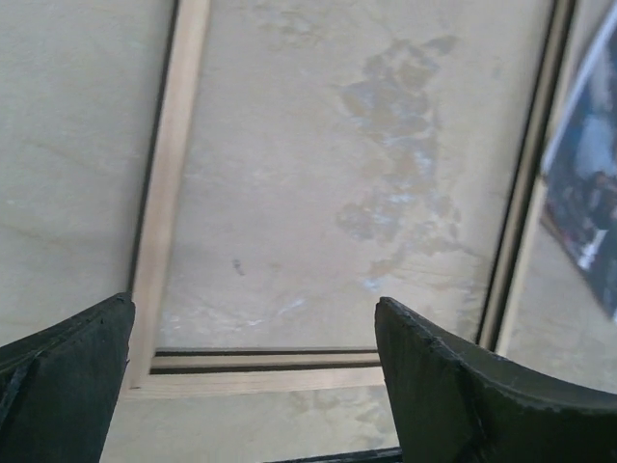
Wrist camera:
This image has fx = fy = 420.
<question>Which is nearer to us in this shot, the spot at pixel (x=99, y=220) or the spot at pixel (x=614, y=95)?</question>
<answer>The spot at pixel (x=99, y=220)</answer>
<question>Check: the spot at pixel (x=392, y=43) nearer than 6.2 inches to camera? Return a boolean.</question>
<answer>False</answer>
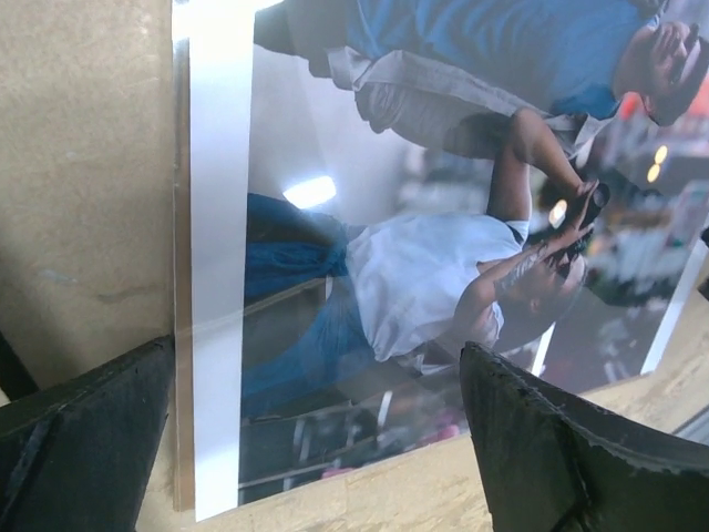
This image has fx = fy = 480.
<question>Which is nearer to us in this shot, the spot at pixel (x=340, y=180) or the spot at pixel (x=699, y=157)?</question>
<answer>The spot at pixel (x=340, y=180)</answer>
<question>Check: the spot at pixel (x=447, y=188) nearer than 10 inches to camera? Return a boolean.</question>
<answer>True</answer>
